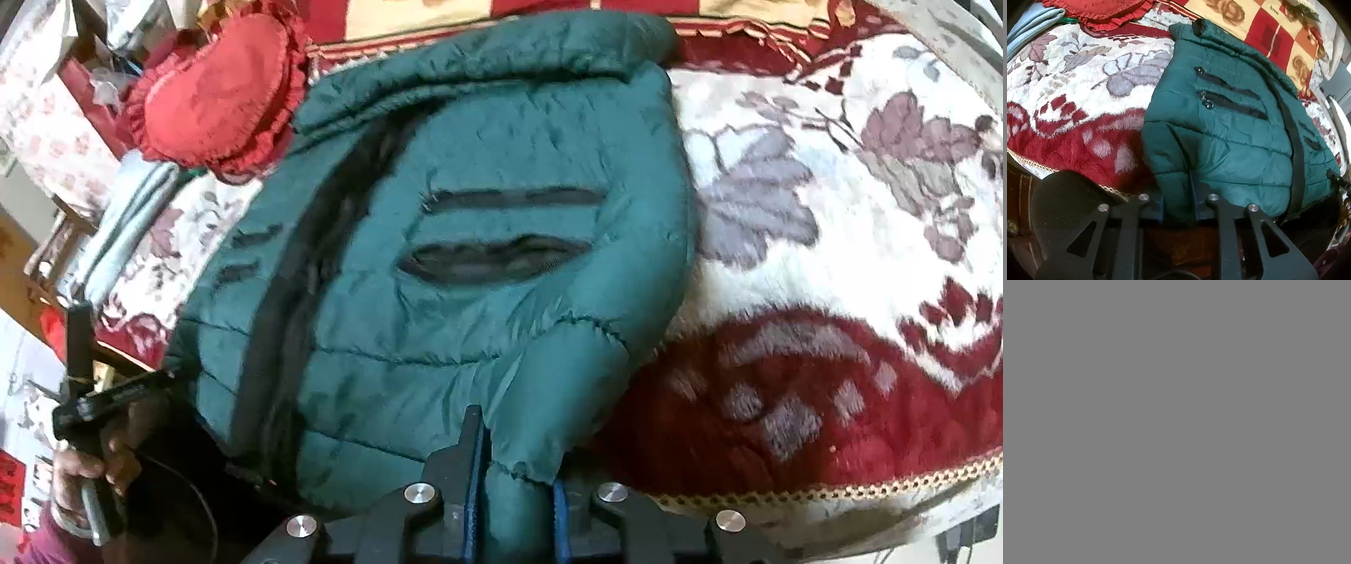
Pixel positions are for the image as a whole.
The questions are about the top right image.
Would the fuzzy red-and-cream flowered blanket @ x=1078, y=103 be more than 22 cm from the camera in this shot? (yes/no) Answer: no
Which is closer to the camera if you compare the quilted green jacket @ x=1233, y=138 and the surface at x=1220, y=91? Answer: It's the quilted green jacket @ x=1233, y=138.
